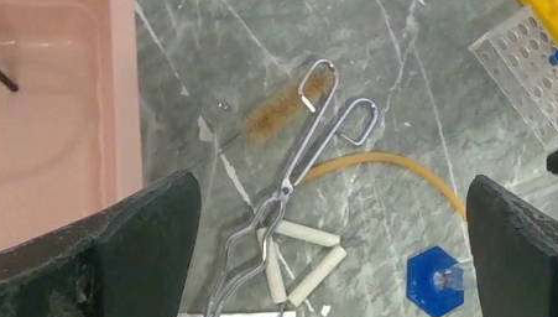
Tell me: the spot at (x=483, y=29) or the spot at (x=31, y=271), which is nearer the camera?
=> the spot at (x=31, y=271)
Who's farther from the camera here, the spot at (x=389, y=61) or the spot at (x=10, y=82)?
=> the spot at (x=389, y=61)
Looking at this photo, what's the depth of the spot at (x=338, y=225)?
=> 43.0cm
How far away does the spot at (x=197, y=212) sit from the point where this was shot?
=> 15.4cm
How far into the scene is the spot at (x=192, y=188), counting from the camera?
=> 14.7cm
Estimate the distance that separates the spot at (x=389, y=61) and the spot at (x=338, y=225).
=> 16.6cm
